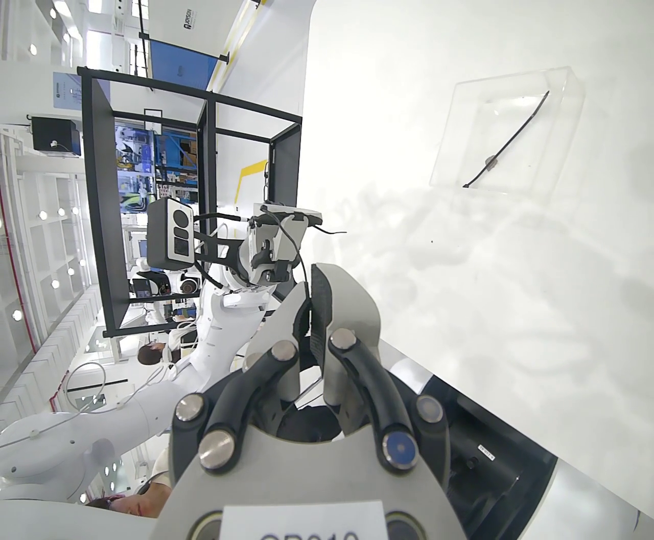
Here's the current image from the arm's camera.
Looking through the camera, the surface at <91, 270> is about 432.7 centimetres away.
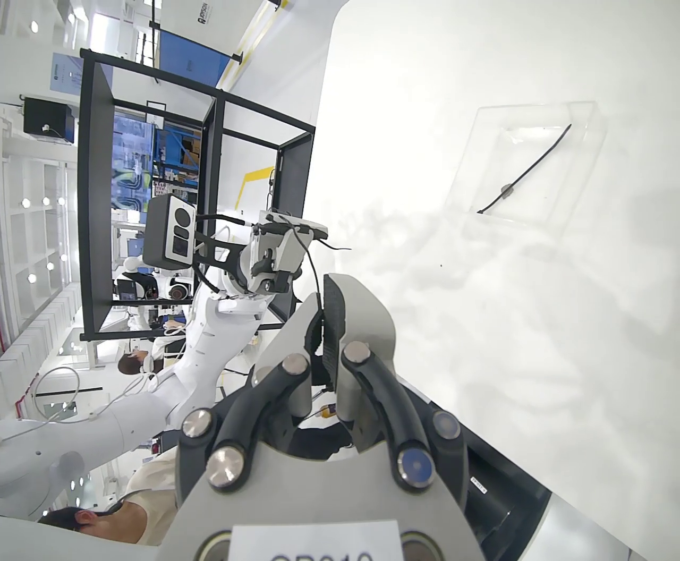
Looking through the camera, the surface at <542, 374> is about 21.4 centimetres away.
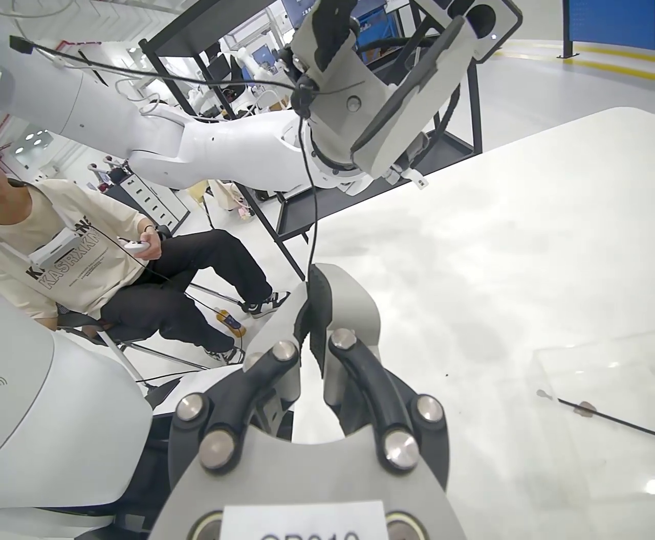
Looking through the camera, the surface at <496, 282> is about 25.3 centimetres away.
